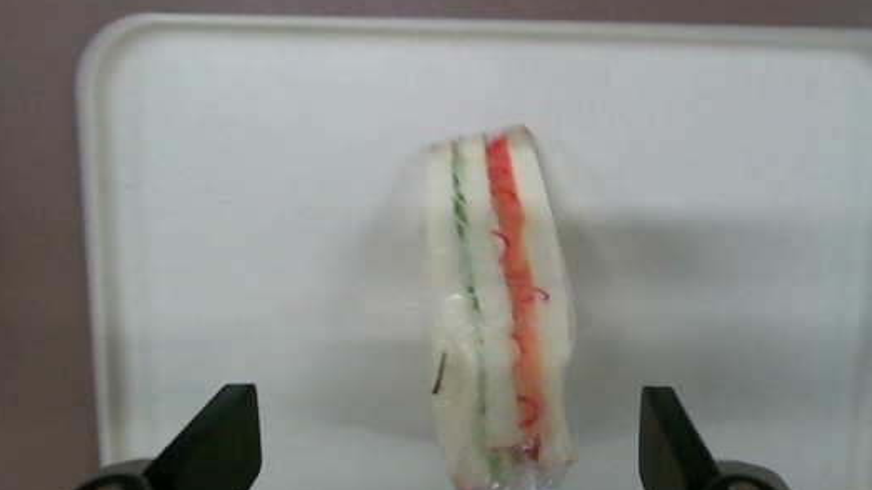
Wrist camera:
The cream tray at (217,197) sits, compared with the sandwich, to the left in the photo.
For the cream tray at (217,197) versus the sandwich in the camera frame, the vertical direction is up.
